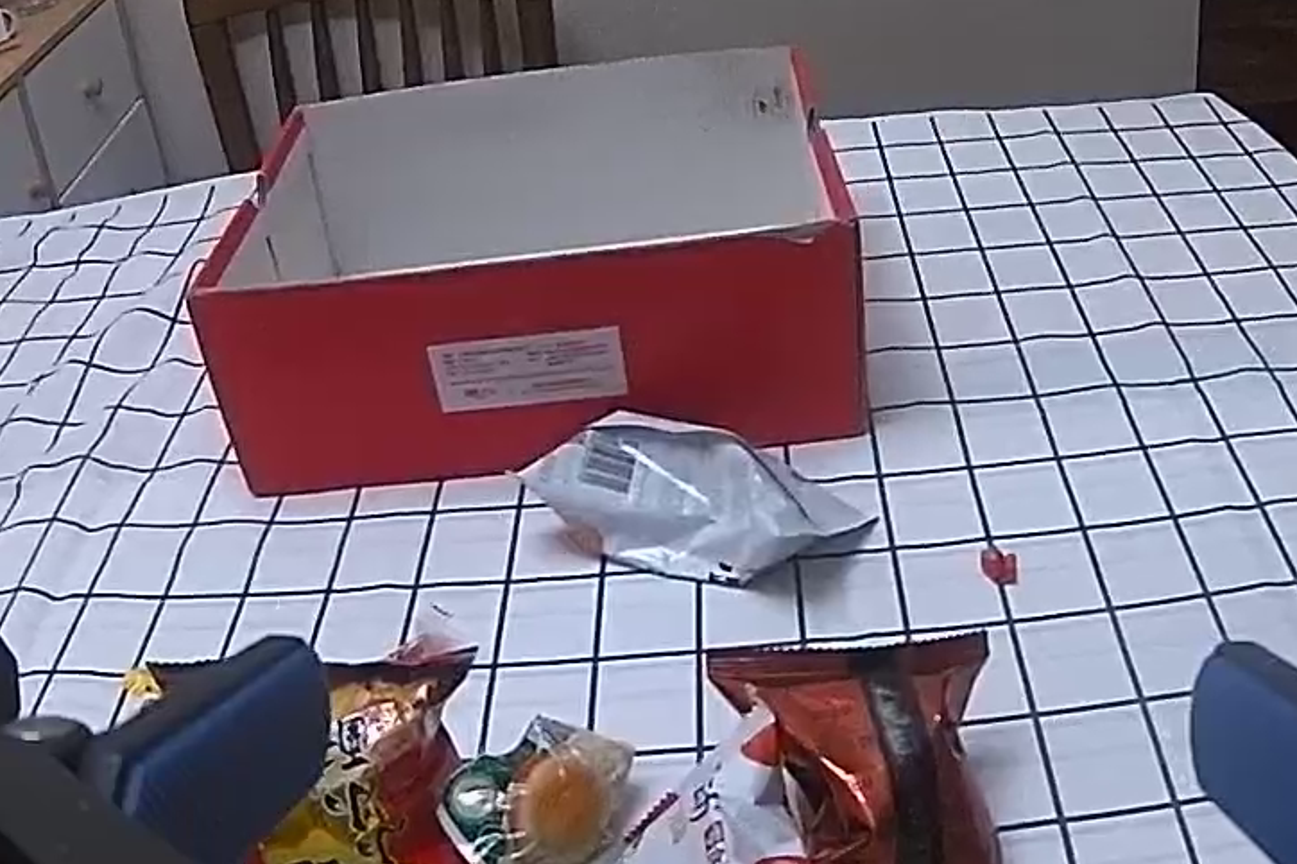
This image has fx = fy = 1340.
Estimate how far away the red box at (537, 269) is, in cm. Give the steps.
True size ≈ 27.5 cm
Edge pixels: (189, 306), (857, 236)
Apparent size = √((857 - 189)² + (306 - 236)²) = 672 px
Depth = focal length × true size / apparent size = 1340 × 27.5 / 672 = 54.8 cm
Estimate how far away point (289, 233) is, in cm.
64.6
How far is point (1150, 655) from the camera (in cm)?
45.5
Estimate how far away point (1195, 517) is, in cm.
51.7
